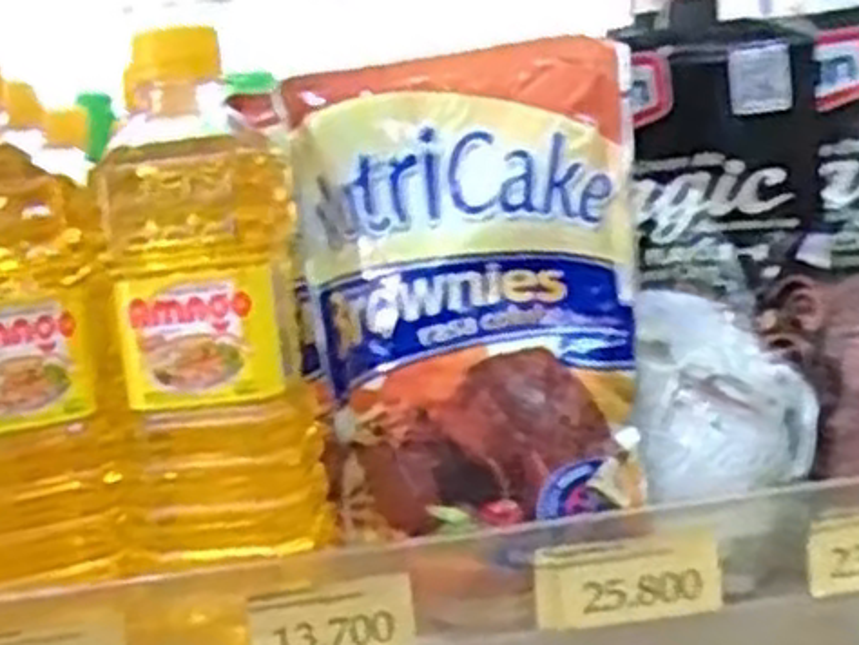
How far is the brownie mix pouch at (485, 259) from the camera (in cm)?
40.0
